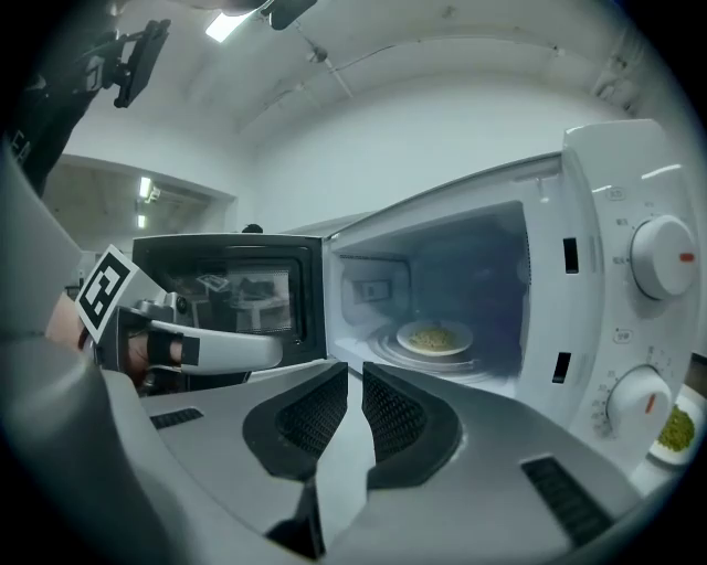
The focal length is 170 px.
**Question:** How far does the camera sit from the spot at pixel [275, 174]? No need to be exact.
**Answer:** 186 centimetres

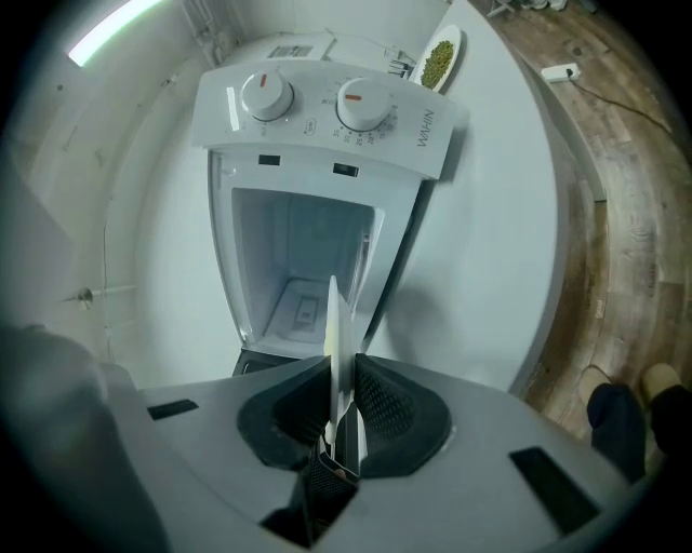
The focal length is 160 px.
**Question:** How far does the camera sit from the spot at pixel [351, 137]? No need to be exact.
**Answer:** 11 centimetres

